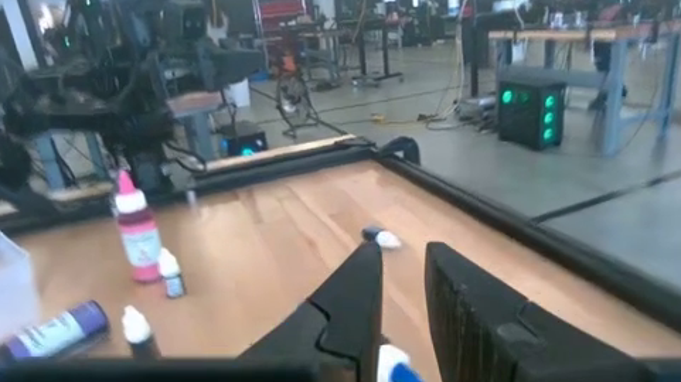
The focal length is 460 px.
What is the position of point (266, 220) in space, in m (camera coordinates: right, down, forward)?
(-0.097, 0.039, 0.619)

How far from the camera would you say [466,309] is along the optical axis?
0.256ft

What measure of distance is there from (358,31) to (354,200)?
4.042 meters

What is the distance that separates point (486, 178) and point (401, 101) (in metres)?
1.750

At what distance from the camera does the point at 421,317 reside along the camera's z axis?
15.20 inches

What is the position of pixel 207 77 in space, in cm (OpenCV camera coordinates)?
(-16.3, -14.0, 57.5)

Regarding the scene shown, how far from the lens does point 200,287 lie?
477mm

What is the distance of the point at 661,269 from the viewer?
1789 mm

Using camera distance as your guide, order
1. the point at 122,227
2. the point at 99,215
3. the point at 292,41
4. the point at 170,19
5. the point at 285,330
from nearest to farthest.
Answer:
the point at 285,330 → the point at 122,227 → the point at 170,19 → the point at 99,215 → the point at 292,41

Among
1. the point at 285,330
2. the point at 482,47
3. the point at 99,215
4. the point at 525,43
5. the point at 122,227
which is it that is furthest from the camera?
the point at 482,47

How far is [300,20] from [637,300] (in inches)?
169.64

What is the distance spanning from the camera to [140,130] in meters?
0.672

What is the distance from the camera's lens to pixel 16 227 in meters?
0.679

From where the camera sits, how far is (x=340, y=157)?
2.671 feet

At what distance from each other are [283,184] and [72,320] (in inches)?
15.77

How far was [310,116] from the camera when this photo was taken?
4.060 meters

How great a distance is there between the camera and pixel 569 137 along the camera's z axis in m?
3.411

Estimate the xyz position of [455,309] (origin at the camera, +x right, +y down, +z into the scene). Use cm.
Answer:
(2.1, 2.2, 8.4)

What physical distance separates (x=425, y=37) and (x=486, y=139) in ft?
4.456

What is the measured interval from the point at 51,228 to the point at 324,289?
2.405 feet

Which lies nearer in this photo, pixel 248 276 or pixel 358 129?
pixel 248 276

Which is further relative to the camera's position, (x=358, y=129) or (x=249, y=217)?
(x=358, y=129)

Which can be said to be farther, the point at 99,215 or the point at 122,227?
the point at 99,215
